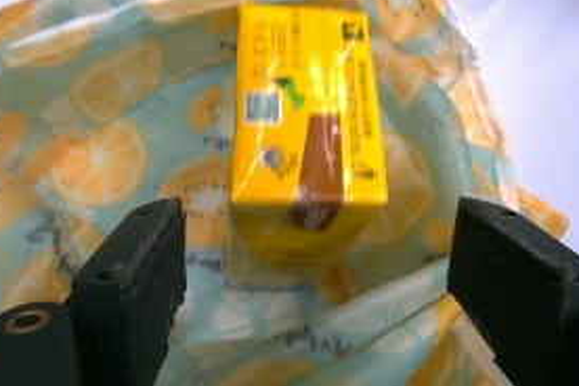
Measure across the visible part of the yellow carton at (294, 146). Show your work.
True span ~ 3.8 cm
Endpoints: (234, 145), (383, 149)
Span in pixels = sqrt((383 - 234)**2 + (149 - 145)**2) = 149 px
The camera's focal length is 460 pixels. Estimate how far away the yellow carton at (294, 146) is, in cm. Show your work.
Depth = focal length * true span / span in pixels = 460 * 3.8 / 149 = 11.7 cm
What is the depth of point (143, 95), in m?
0.22
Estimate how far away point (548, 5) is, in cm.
29.7
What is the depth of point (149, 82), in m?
0.22
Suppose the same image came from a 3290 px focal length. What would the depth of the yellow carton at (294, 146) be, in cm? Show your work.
Depth = focal length * true span / span in pixels = 3290 * 3.8 / 149 = 83.9 cm
